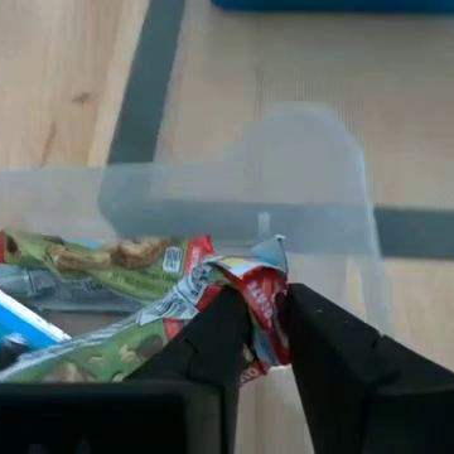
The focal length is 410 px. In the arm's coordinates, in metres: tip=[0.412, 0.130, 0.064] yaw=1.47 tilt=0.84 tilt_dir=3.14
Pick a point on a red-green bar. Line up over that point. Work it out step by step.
Red-green bar: pixel (256, 293)
Going straight down, the gripper lands at: (265, 299)
Offset right in the picture ≈ -0.002 m
Offset up in the picture ≈ -0.002 m
Picture right, in the arm's axes = (cos(yaw), sin(yaw)) = (cos(1.47), sin(1.47)) = (0.101, 0.995)
Picture up, in the arm's axes = (-sin(yaw), cos(yaw)) = (-0.995, 0.101)
Move = offset right · picture right + offset up · picture up = -0.002 · (0.101, 0.995) + (-0.002) · (-0.995, 0.101) = (0.002, -0.002) m
Target = tip + move = (0.412, 0.130) + (0.002, -0.002) = (0.414, 0.128) m
Distance to move = √(0.002² + (-0.002)²) = 0.003 m
Lined up already (within 0.02 m)? 0.003 < 0.02, so yes
